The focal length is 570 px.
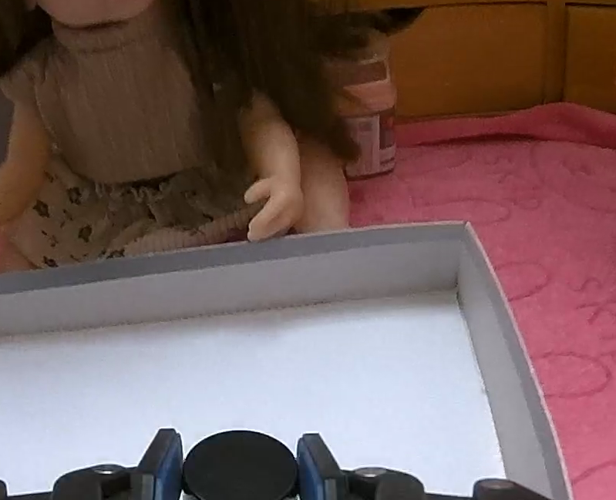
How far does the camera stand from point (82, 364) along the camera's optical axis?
22.4cm

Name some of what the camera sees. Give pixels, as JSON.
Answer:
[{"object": "solid black disc", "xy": [241, 490]}]

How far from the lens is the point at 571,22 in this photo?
304 mm

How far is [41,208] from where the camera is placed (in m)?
0.280

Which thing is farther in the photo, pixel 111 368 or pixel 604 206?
pixel 604 206

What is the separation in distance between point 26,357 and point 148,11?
16.0 cm

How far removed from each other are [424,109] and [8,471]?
0.288 metres

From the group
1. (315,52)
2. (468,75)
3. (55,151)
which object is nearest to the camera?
(315,52)

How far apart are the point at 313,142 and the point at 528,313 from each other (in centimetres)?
12.0

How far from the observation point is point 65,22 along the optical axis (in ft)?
0.718

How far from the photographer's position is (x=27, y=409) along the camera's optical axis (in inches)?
8.15

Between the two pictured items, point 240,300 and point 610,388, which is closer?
point 610,388

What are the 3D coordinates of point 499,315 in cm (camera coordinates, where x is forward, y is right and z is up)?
(18.2, 6.4, -2.0)

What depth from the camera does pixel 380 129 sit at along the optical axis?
0.958 feet

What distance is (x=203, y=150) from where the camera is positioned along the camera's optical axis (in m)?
0.255

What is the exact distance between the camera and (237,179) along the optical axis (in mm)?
254

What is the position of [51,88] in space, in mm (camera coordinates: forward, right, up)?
(247, -119, 80)

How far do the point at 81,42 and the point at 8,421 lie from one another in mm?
165
